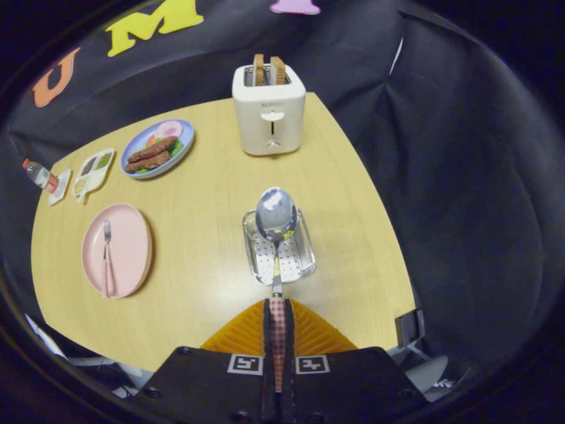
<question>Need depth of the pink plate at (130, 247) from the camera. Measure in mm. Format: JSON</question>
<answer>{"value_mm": 300}</answer>
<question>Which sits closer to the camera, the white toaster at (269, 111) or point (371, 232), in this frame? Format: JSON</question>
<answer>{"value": "white toaster at (269, 111)"}</answer>
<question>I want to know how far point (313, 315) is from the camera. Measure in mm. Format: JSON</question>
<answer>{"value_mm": 109}</answer>
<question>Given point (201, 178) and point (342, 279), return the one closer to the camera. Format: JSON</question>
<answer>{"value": "point (342, 279)"}</answer>
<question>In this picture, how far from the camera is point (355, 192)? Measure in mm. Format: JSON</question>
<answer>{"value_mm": 381}</answer>
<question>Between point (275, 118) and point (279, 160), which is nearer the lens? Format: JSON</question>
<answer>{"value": "point (275, 118)"}</answer>
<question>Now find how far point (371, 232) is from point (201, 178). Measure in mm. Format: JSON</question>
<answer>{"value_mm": 360}</answer>
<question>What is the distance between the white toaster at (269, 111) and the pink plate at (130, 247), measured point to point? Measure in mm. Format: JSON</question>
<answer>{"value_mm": 383}</answer>
